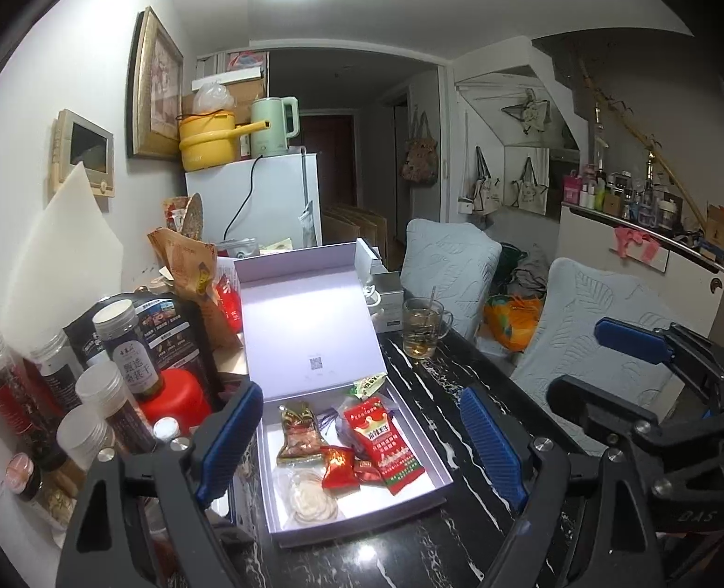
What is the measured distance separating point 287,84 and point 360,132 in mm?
1580

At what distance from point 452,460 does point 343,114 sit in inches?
161.61

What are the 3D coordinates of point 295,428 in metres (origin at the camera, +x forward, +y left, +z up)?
(0.369, 0.095, -0.191)

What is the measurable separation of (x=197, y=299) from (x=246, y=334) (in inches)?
4.06

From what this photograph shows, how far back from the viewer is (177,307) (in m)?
0.368

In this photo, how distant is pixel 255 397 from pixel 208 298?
35.0 centimetres

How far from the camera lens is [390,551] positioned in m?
0.234

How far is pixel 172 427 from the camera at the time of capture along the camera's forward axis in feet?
0.796

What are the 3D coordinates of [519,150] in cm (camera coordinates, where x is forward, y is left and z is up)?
(201.3, -137.9, 127.2)

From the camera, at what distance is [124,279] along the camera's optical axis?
1.649 ft

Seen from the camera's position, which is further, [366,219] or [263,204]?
[366,219]

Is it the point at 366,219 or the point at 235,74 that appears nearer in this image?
the point at 235,74

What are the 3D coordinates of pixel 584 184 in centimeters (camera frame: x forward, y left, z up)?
(125.4, -135.0, 68.4)

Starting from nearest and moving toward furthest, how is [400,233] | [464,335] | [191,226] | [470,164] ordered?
1. [191,226]
2. [464,335]
3. [470,164]
4. [400,233]

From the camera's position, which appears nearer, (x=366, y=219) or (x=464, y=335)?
(x=464, y=335)

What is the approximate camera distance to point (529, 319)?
1.452 meters

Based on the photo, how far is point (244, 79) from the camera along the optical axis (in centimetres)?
87.8

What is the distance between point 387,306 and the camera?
0.657m

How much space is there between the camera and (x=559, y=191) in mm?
2071

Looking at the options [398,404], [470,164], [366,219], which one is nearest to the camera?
[398,404]

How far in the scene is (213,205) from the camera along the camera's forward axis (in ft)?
3.037

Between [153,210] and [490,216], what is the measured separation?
225.8 cm

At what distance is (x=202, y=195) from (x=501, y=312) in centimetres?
158.7
